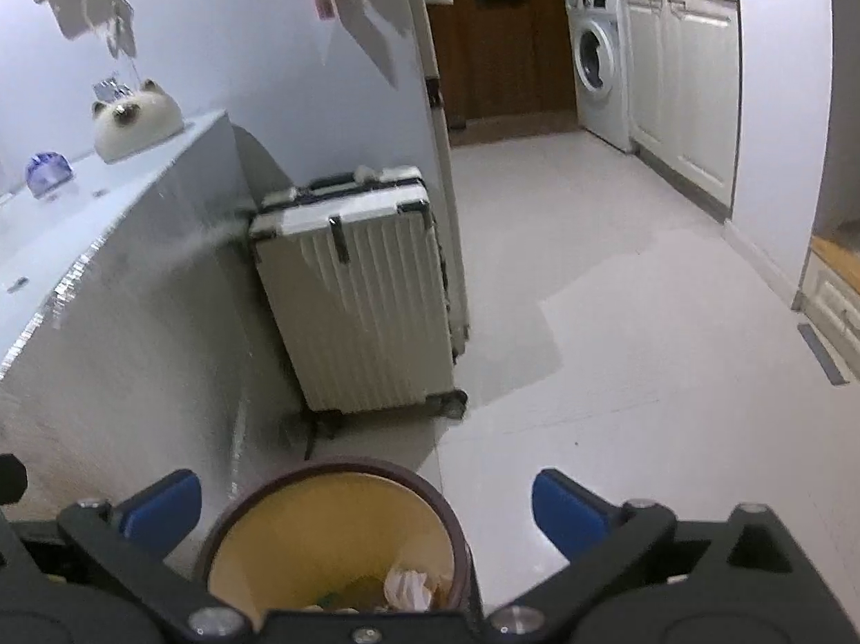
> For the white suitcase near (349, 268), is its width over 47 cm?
nope
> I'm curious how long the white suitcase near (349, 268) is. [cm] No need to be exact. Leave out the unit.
52
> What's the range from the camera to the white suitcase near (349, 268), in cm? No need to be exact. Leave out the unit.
94
